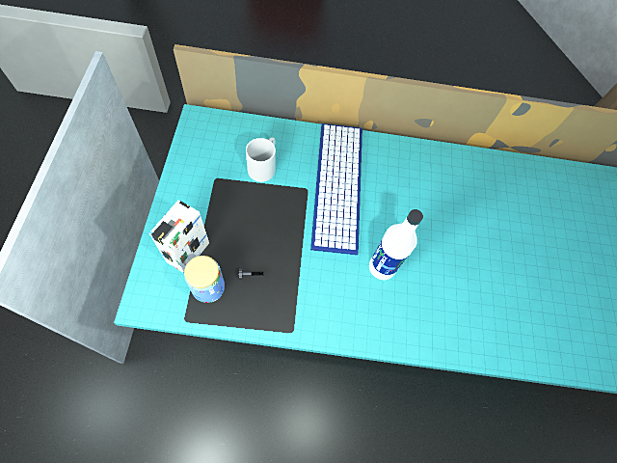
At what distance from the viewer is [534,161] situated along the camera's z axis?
1.368 m

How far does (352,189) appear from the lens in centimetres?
125.0

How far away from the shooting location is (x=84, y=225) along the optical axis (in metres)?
1.255

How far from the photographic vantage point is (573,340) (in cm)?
112.2

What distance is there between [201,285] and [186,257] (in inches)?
4.83

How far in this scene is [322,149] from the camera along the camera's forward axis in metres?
1.306

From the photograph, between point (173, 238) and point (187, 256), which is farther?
point (187, 256)

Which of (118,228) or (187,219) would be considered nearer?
(187,219)

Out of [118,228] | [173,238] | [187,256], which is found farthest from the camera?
[118,228]

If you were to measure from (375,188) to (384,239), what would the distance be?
1.004ft

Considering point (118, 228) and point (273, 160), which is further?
point (118, 228)

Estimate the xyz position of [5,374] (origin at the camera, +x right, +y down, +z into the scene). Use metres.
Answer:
(-1.181, 0.557, 1.668)

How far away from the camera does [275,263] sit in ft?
3.768

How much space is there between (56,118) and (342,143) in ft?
5.541

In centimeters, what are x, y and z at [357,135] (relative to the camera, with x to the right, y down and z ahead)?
(15.2, -29.9, 133.6)

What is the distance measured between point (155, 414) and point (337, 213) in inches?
43.31

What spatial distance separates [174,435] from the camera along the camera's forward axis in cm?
162.3

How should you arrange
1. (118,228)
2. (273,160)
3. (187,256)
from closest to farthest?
(187,256) → (273,160) → (118,228)

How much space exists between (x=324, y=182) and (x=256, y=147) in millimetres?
220

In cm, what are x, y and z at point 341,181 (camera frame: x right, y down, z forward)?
(9.8, -14.6, 125.8)

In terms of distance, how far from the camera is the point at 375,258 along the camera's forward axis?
3.598 feet

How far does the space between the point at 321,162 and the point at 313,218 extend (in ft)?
0.625

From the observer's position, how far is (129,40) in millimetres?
1864
